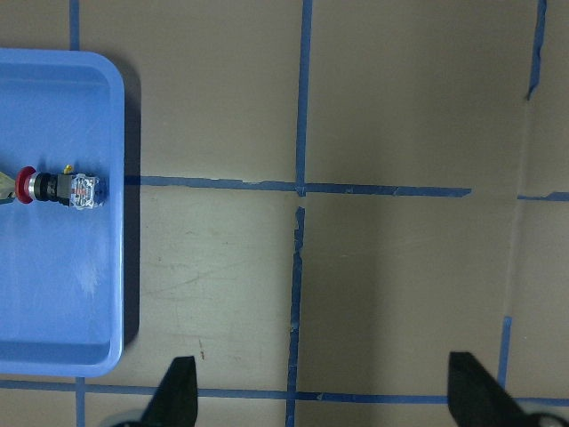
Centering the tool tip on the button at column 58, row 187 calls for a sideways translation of 24.2 centimetres left.
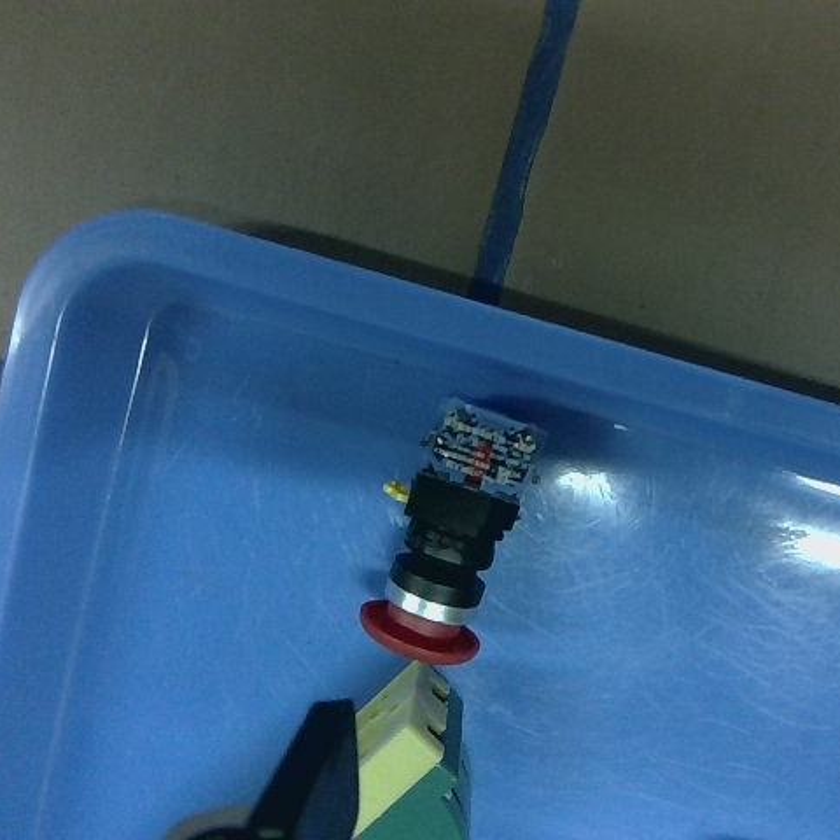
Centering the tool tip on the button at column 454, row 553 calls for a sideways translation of 3.7 centimetres left.
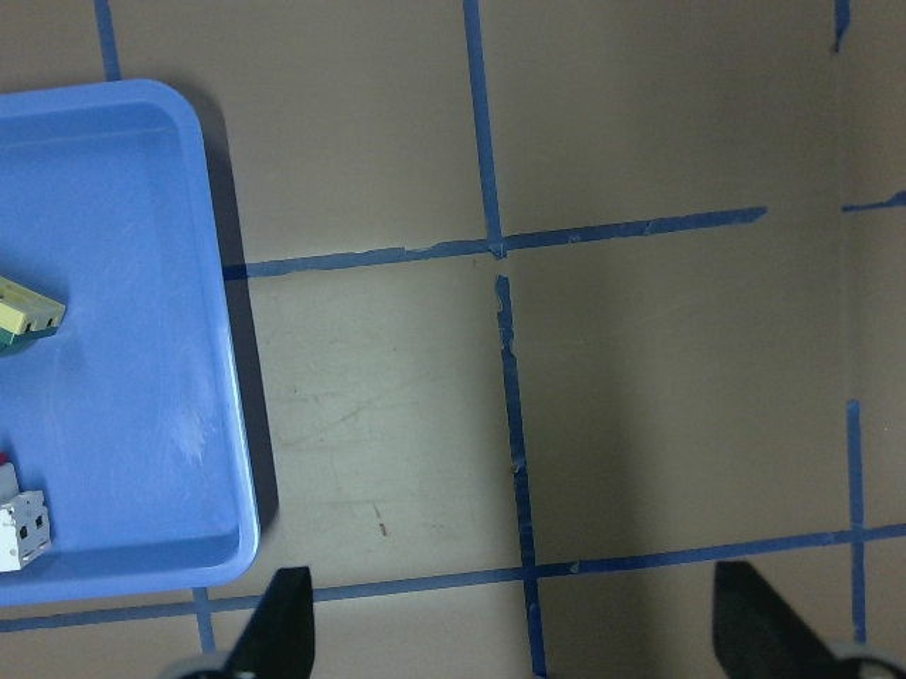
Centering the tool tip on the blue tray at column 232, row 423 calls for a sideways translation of 16.1 centimetres left.
